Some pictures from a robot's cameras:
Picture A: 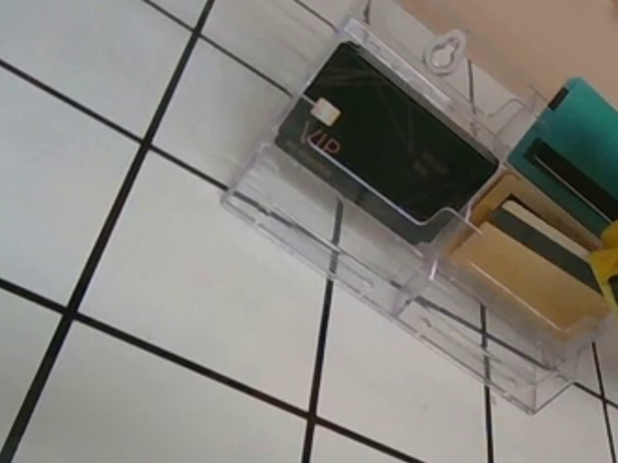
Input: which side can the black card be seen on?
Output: Right
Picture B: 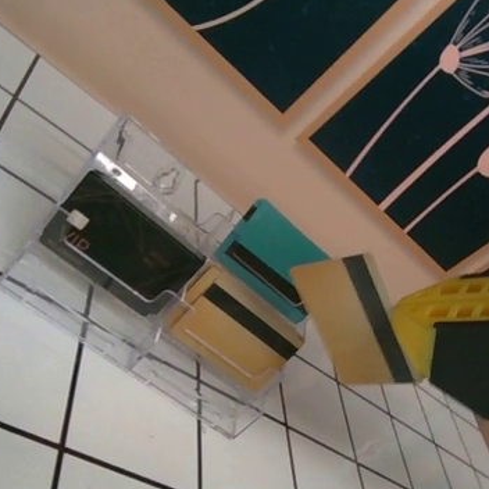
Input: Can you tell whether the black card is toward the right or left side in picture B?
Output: Left
